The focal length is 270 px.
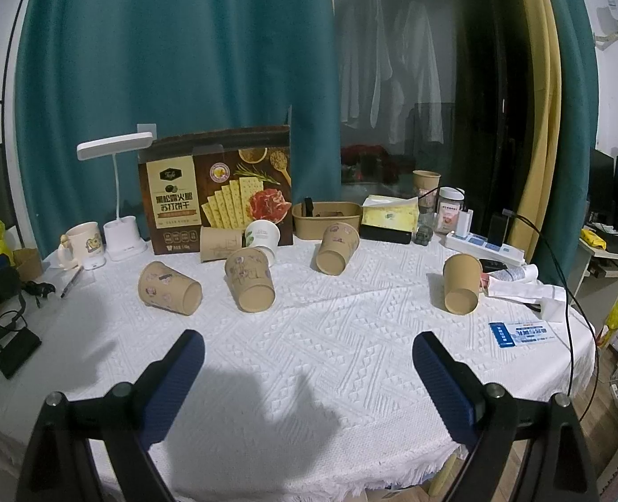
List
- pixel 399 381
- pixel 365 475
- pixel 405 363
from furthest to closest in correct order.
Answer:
1. pixel 405 363
2. pixel 399 381
3. pixel 365 475

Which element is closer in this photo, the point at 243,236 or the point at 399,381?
the point at 399,381

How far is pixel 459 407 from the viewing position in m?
0.07

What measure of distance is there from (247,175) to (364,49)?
2.864 ft

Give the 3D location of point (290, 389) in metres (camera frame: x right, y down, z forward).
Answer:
(-0.020, 0.150, 0.268)

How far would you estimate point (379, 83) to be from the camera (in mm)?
1049

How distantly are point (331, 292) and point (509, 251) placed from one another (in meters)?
0.41

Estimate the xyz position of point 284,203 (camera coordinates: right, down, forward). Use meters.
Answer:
(-0.050, -0.098, 0.563)

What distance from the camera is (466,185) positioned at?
107.4 cm

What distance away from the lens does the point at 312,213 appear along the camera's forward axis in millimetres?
664

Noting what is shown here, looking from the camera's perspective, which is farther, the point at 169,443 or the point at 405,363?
the point at 405,363

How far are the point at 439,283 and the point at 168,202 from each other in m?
0.56

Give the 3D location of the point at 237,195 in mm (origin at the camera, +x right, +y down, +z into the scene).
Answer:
(-147, -113, 540)

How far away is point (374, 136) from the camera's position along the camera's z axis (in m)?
1.11

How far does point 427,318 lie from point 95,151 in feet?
2.05

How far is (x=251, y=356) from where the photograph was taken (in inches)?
12.37

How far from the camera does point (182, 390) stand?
0.273 ft

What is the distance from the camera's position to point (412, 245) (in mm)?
586

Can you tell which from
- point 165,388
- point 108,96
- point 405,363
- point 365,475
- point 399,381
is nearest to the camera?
point 165,388

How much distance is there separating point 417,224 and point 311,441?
1.652ft

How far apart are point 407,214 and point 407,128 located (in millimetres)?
878

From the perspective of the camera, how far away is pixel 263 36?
0.49 meters

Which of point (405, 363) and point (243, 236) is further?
point (243, 236)
